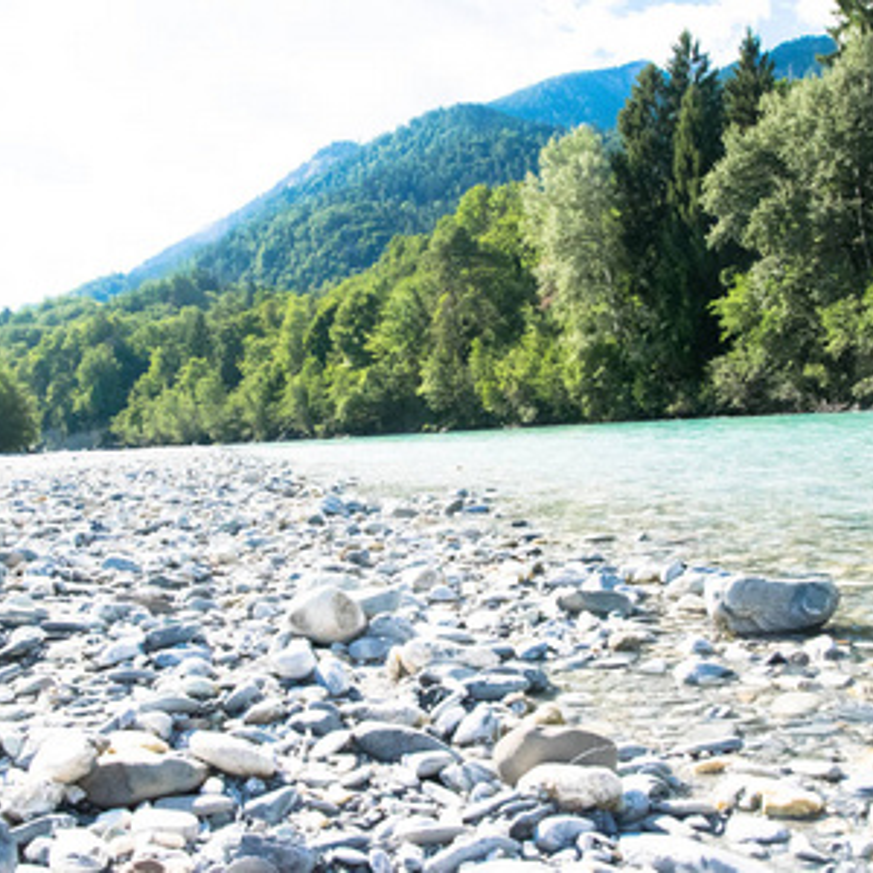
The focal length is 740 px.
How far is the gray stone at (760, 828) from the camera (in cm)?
201.4
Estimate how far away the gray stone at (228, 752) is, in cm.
238.2
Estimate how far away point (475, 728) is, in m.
2.732
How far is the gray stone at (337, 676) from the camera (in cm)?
331.1
